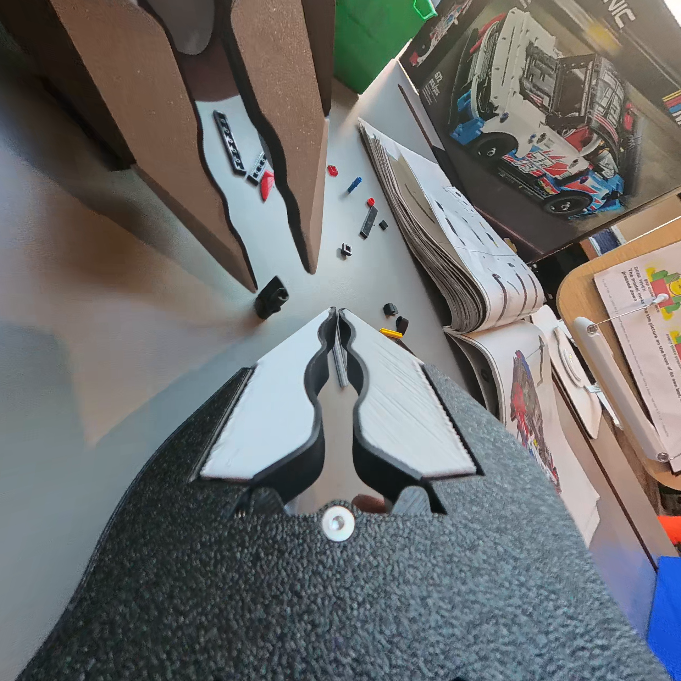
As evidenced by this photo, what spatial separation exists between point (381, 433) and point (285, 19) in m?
0.133

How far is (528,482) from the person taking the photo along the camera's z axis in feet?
0.205

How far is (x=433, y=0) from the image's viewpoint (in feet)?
4.514

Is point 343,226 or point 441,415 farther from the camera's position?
point 343,226

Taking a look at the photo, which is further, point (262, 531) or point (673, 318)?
point (673, 318)

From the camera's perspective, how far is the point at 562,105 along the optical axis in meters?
0.404

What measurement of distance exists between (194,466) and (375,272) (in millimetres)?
213

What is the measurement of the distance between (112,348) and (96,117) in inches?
3.09

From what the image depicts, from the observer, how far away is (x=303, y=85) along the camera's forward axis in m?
0.103

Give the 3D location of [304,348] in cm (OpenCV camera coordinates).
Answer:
(-1.3, 0.3, 10.5)

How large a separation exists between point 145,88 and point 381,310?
0.182 meters

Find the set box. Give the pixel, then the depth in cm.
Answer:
[552, 110], 41.2 cm

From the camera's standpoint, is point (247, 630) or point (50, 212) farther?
point (50, 212)

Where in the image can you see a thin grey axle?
[339,361]

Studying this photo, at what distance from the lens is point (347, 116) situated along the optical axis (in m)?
0.320

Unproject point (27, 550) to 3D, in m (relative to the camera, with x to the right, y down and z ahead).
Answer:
(-0.093, 0.062, 0.085)

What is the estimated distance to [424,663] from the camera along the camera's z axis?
37 millimetres

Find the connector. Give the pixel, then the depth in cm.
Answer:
(271, 298), 15.0 cm

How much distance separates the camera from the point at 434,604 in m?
0.042

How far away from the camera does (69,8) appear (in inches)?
3.02
